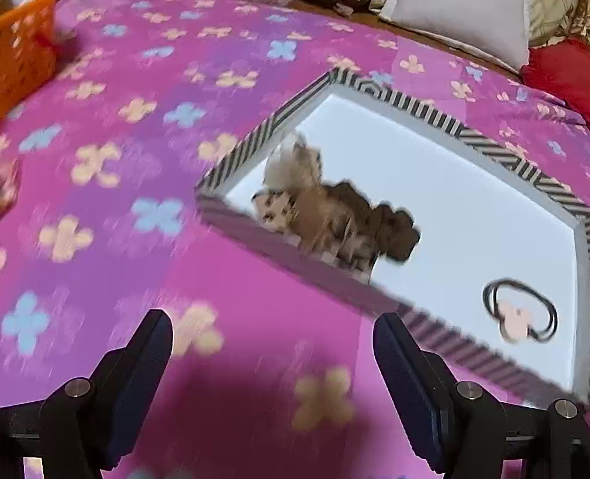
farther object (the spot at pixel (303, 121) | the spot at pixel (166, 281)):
The spot at pixel (303, 121)
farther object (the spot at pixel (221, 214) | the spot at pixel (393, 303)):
The spot at pixel (221, 214)
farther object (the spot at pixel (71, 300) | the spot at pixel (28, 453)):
The spot at pixel (71, 300)
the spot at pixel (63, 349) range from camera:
179 mm
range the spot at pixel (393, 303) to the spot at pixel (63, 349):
200 mm
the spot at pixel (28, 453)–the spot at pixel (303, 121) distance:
332 mm
